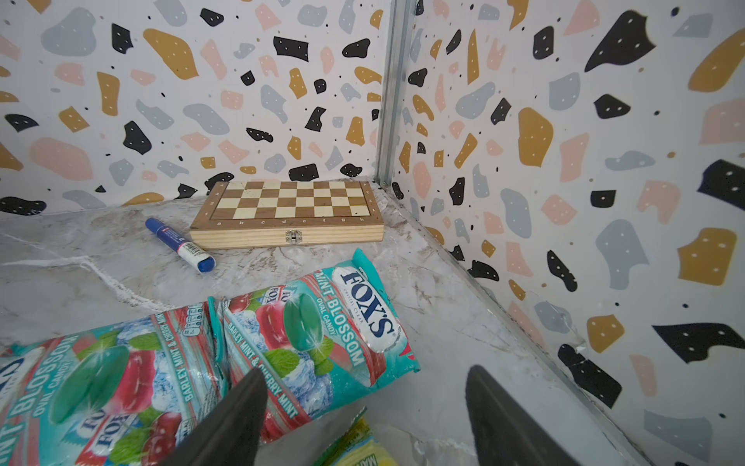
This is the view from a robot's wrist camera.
TCP lateral offset to the checkered box near (288,209) = 11.2 cm to the left
gripper advance to level with the checkered box near (288,209) = 27.4 cm
